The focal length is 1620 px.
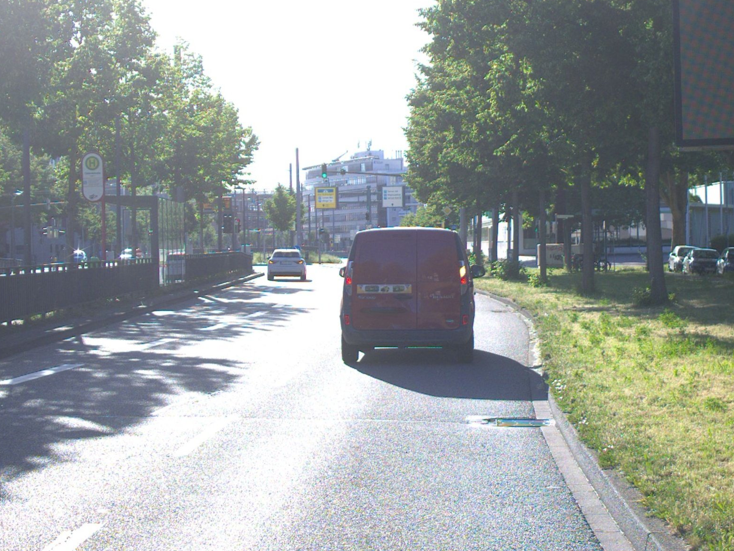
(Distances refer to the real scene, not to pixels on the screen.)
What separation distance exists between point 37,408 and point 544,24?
76.6ft

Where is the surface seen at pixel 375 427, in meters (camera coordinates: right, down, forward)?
(0.08, 1.33, 14.33)

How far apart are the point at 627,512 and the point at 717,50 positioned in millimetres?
10627

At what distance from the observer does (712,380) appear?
15.9 m

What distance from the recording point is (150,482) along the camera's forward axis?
428 inches

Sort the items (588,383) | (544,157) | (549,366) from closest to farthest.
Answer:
(588,383) → (549,366) → (544,157)

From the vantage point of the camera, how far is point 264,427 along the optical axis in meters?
14.1

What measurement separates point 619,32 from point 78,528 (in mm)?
26533

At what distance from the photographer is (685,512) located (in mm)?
8764

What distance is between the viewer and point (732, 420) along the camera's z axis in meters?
12.4

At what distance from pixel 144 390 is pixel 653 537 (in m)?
9.99

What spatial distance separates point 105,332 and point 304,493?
19.2 m

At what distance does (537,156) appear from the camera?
45880mm

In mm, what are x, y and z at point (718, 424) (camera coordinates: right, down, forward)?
(2680, 1127, 12295)

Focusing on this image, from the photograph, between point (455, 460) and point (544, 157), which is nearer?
point (455, 460)

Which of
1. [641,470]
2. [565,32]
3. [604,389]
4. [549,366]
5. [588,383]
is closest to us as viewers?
[641,470]

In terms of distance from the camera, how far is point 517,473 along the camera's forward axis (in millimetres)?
11634

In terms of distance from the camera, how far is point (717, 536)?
800cm

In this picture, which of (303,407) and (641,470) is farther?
(303,407)

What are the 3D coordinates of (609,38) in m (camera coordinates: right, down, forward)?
(5.07, -4.92, 33.75)

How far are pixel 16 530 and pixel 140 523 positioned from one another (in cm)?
71

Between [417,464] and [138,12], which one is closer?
[417,464]

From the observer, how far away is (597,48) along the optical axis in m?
33.1
